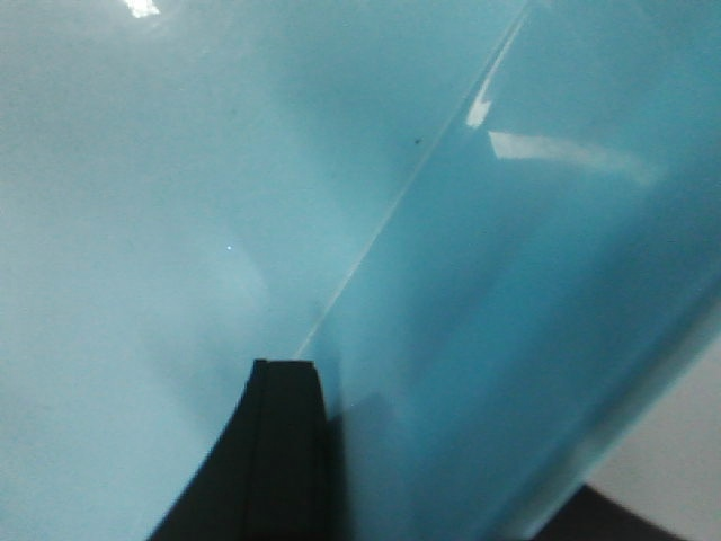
<question>Estimate how far from the lens the point at [63, 405] is. No need to be exact.</question>
<answer>15 cm</answer>
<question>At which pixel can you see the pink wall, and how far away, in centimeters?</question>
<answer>not visible</answer>
<question>Taking depth into account, what's the distance between the point at [81, 276] and the point at [317, 203]? No need to be exact.</question>
<answer>6 cm</answer>
<question>Can the camera see the blue box right now? Return a boolean.</question>
<answer>true</answer>
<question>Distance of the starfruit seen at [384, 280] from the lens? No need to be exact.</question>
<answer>starfruit not found</answer>
